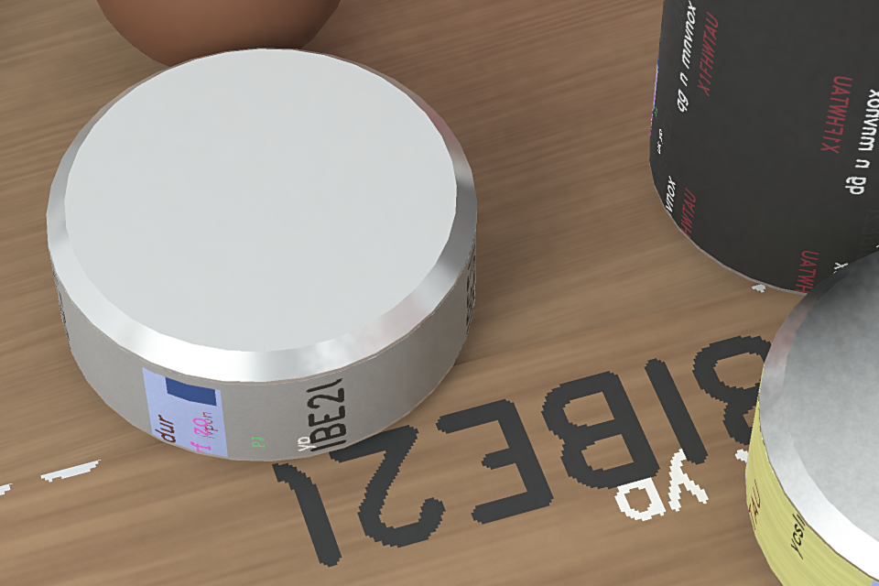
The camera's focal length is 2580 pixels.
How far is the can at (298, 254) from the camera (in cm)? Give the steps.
Actual size ≈ 8.3 cm
Opposite edges: (49, 254), (475, 254)
Size in pixels = 475 - 49 = 426 px
Depth = focal length · actual size / size in pixels = 2580 · 8.3 / 426 = 50.3 cm
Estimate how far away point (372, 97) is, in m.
0.521
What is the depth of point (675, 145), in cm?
52.5
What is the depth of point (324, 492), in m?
0.506
